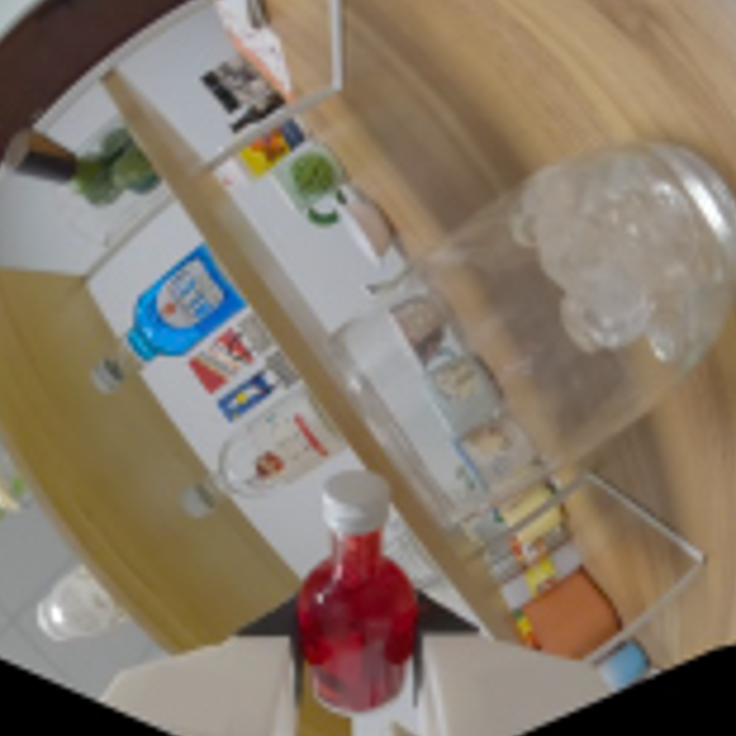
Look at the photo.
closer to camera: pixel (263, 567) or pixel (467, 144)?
pixel (467, 144)
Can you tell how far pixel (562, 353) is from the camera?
0.080 m
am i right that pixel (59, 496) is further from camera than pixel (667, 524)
nope
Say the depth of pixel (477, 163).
0.243 m
